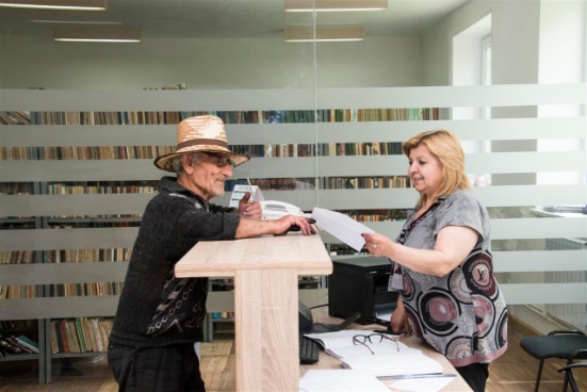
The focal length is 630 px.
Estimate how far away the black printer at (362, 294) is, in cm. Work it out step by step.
Edge pixels: (328, 293), (398, 293)
Actual size ≈ 28.5 cm
Size in the image = 398 − 328 = 70 px
Depth = focal length × actual size ÷ size in the image = 630 × 28.5 ÷ 70 = 256.5 cm
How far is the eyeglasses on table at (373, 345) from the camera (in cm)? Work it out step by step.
Edge pixels: (352, 343), (399, 343)
Actual size ≈ 16.2 cm
Size in the image = 399 − 352 = 47 px
Depth = focal length × actual size ÷ size in the image = 630 × 16.2 ÷ 47 = 217.1 cm
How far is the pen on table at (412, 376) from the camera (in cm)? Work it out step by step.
Edge pixels: (377, 377), (456, 375)
Actual size ≈ 23.0 cm
Size in the image = √((456 − 377)² + (377 − 375)²) = 79 px
Depth = focal length × actual size ÷ size in the image = 630 × 23.0 ÷ 79 = 183.4 cm
